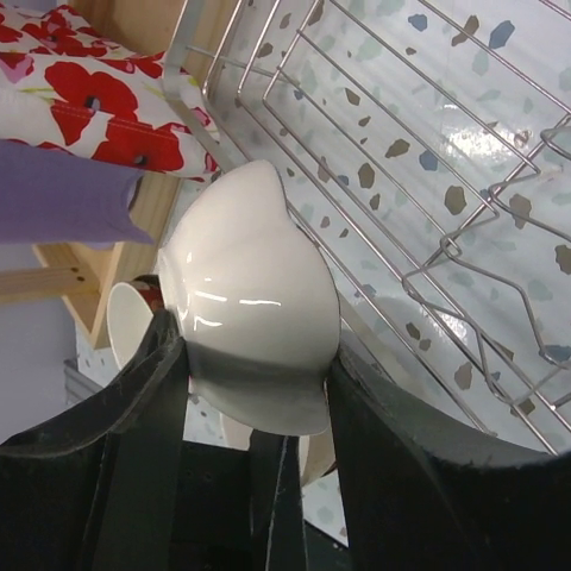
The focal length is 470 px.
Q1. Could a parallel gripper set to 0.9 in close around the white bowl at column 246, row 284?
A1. no

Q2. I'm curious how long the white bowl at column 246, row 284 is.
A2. 3.4 in

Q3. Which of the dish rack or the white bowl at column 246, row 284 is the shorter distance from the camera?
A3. the white bowl

